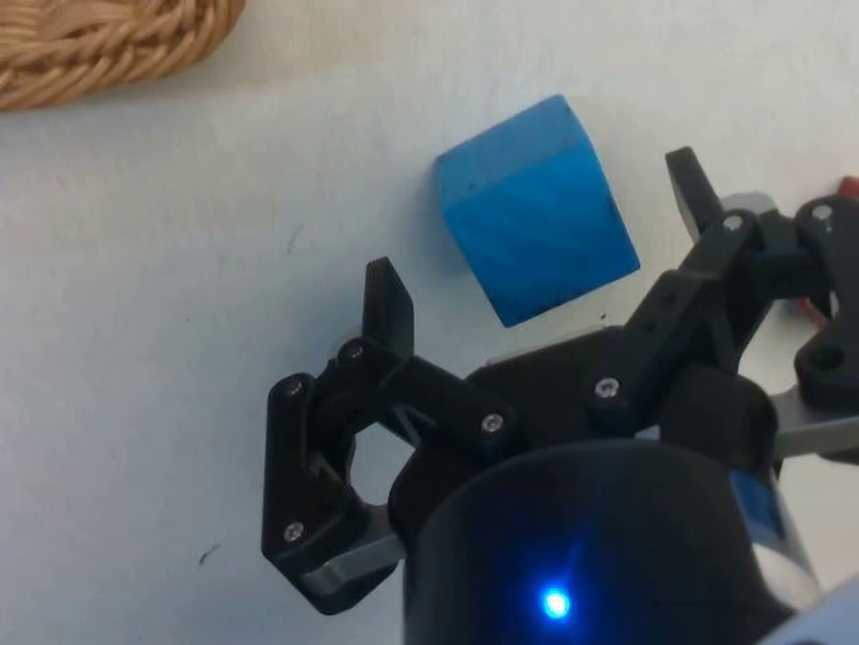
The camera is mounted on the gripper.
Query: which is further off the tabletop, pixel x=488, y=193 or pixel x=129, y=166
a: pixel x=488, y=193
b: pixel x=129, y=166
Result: a
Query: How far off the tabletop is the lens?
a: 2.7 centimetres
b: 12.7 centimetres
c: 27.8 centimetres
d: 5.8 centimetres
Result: c
